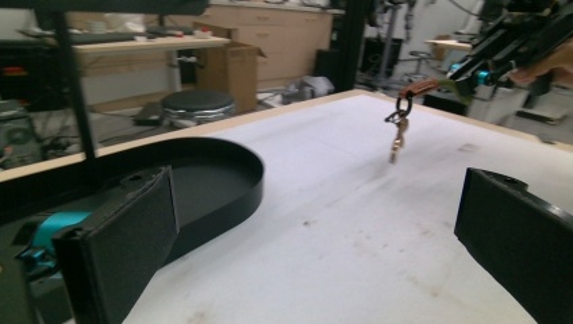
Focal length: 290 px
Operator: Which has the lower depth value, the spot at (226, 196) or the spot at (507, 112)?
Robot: The spot at (226, 196).
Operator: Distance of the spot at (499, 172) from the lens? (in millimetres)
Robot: Approximately 413 mm.
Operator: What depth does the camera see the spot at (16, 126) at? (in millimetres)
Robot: Approximately 1237 mm.
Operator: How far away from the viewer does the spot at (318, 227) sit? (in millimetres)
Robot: Approximately 282 mm.
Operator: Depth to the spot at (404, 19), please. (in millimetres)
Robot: Approximately 3529 mm.
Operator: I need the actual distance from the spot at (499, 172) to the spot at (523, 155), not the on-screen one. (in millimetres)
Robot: Approximately 103 mm.
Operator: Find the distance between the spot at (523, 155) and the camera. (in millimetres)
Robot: Approximately 470 mm.
